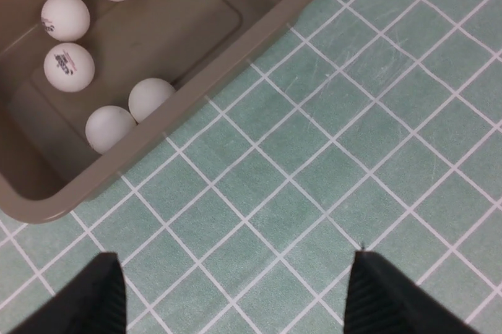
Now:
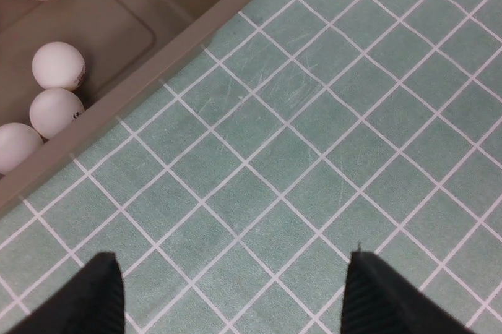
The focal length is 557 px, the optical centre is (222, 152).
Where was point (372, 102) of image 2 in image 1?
[467, 77]
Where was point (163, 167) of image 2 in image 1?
[251, 145]
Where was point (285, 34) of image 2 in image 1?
[373, 10]
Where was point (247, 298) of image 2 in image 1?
[336, 273]
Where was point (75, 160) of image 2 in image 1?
[167, 138]
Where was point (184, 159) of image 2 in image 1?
[271, 137]
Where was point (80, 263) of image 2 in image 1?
[173, 235]
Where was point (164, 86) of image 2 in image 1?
[251, 65]
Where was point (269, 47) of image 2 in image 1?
[357, 23]
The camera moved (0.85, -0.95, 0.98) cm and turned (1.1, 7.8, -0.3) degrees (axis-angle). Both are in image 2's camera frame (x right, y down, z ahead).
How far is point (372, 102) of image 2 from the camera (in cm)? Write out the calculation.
Same point in image 1: (467, 77)
Lens distortion: small
With the camera's turn undone = (467, 77) rotated by (-1.1, -7.8, 0.3) degrees = (381, 92)
Parallax in y = 92 - 102 = -10 px
Pixels from centre = 92 - 152 = -60 px
Depth = (focal length × move down - pixels from centre × move ahead) / parallax = (557 × (-0.95) - (-60) × 0.98) / (-10) = (-529.15 - (-58.8)) / (-10) = -470.35 / (-10) = 47.0 cm
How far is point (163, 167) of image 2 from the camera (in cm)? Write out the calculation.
Same point in image 1: (251, 145)
Lens distortion: small
With the camera's turn undone = (251, 145) rotated by (-1.1, -7.8, 0.3) degrees = (175, 156)
Parallax in x = 175 - 163 = 12 px
Pixels from centre = 175 - 222 = -47 px
Depth = (focal length × move right - pixels from centre × move ahead) / parallax = (557 × 0.85 - (-47) × 0.98) / 12 = (473.45 - (-46.06)) / 12 = 519.51 / 12 = 43.3 cm
